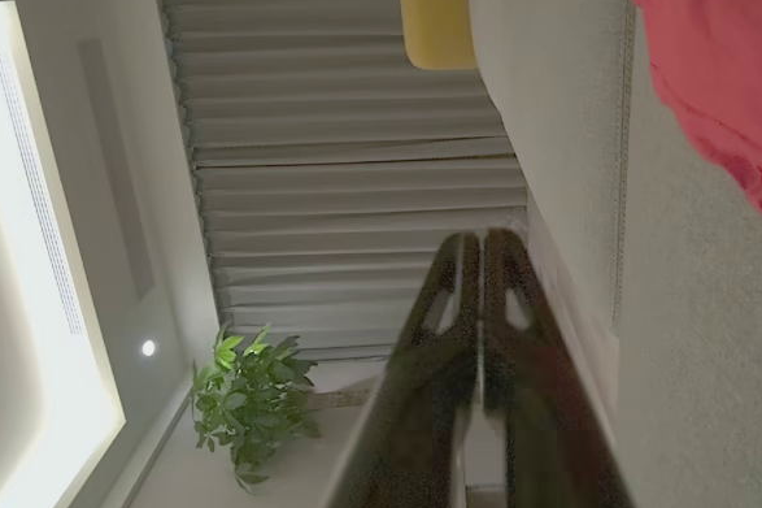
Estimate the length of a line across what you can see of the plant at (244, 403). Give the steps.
Real size ≈ 66.5 cm
Endpoints: (199, 441), (300, 358)
Apparent size = √((300 − 199)² + (441 − 358)²) = 131 px
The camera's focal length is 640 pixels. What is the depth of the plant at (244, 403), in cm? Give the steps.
Distance from the camera = focal length × real size / apparent size = 640 × 66.5 / 131 = 324.9 cm
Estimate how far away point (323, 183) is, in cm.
394.3
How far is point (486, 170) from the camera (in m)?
3.947
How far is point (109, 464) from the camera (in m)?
3.313
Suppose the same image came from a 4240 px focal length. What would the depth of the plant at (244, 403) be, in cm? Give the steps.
Distance from the camera = focal length × real size / apparent size = 4240 × 66.5 / 131 = 2152.4 cm
